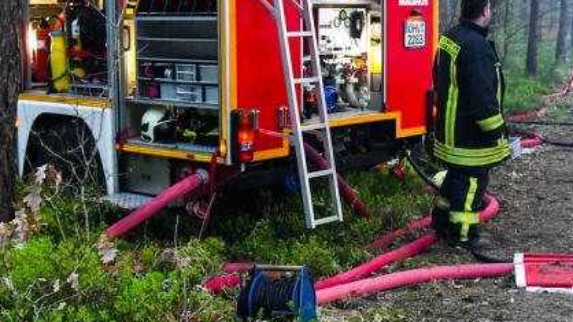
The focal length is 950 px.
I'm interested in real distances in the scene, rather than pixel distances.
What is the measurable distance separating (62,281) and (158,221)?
3.05 metres

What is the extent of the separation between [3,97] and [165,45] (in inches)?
53.8

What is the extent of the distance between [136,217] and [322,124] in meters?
1.45

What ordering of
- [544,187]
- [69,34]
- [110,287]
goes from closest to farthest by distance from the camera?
[110,287] < [69,34] < [544,187]

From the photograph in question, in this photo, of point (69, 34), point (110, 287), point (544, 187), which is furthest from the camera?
point (544, 187)

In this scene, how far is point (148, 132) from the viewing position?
7119 mm

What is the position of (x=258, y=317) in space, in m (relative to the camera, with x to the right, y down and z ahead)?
(-0.15, 0.86, 5.32)

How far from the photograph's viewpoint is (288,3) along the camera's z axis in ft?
22.3

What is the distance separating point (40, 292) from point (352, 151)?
12.8 feet

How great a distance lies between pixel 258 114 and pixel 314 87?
64 cm

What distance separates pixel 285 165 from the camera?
283 inches

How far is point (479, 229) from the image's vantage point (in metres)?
7.71

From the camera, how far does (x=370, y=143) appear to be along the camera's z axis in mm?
8010

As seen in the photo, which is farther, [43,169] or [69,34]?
[69,34]

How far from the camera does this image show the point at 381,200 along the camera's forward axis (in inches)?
316

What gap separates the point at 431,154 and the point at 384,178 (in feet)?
1.73

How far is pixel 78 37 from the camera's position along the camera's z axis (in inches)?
308

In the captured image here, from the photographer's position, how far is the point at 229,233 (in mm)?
7271

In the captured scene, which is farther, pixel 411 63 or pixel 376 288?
pixel 411 63

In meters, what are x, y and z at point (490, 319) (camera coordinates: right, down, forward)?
(1.21, 0.95, 5.69)

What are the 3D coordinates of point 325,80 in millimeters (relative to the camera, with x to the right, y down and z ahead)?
(314, -648, 7604)

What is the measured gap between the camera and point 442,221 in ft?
24.0

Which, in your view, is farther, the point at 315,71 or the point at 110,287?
the point at 315,71
